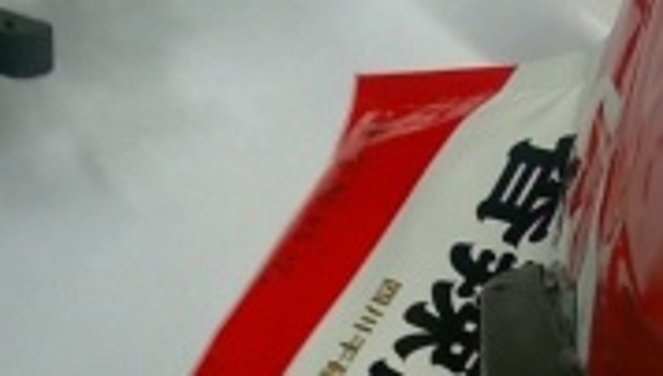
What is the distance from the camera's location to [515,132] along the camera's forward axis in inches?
10.21

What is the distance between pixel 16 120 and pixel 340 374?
0.644 feet

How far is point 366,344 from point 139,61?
7.04 inches

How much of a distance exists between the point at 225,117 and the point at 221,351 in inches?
3.97

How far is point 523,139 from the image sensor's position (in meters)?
0.256

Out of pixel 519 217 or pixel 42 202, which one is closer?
pixel 519 217

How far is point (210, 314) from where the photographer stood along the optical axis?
0.844ft

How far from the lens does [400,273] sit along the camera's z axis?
0.789ft

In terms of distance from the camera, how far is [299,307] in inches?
9.66

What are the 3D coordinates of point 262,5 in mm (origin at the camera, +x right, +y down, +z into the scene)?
(-26, -73, 352)

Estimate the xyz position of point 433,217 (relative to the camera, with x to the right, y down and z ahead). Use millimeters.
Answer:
(32, 9, 249)

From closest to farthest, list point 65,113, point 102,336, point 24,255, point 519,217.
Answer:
point 519,217 → point 102,336 → point 24,255 → point 65,113

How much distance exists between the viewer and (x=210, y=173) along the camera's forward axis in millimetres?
298

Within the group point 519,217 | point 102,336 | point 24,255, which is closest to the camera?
point 519,217

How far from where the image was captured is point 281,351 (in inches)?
9.36

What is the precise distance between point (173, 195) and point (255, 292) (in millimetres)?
59

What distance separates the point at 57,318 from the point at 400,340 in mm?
119

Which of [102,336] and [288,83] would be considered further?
[288,83]

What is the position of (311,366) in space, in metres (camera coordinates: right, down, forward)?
(-0.005, 0.051, 0.231)

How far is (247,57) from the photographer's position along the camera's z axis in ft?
1.091

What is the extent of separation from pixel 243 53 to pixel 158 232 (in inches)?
3.38

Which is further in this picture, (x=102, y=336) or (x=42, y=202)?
(x=42, y=202)

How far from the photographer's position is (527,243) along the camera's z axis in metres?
0.229
